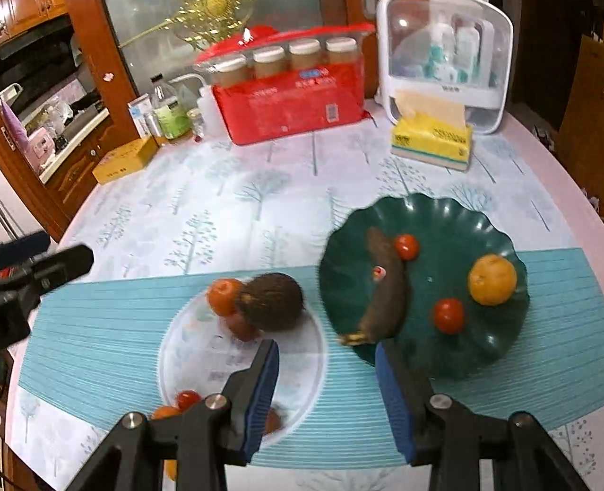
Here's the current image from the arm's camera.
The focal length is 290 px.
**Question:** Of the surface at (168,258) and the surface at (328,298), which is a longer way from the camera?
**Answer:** the surface at (168,258)

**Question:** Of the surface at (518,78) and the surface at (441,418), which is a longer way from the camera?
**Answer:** the surface at (518,78)

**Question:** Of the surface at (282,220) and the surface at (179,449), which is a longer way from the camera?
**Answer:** the surface at (282,220)

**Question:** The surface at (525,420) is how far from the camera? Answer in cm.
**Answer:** 5.4 cm

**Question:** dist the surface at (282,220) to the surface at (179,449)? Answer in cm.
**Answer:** 36.1 cm

